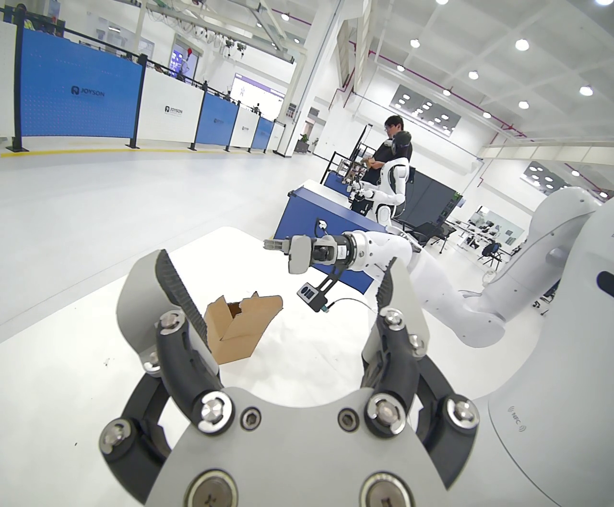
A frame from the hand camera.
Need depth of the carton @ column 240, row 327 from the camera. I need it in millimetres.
373 millimetres, roughly.
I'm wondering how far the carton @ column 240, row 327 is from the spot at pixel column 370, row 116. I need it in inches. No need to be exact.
My estimate is 330 inches.
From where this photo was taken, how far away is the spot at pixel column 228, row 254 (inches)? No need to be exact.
Estimated at 28 inches.
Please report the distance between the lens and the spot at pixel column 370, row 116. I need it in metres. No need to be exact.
Looks like 7.00 metres.
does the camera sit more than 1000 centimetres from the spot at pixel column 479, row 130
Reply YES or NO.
NO
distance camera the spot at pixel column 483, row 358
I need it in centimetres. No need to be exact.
Somewhere near 250 centimetres.
